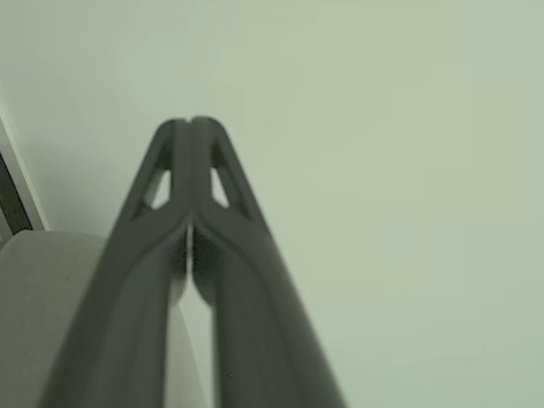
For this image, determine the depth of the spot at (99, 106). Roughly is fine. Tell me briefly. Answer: The spot at (99, 106) sits about 736 mm away.
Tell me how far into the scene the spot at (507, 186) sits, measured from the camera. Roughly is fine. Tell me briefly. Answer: Maybe 787 mm.
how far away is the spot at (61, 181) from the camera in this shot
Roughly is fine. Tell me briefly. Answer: The depth is 853 mm.
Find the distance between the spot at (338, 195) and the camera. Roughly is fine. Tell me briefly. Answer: Approximately 808 mm.
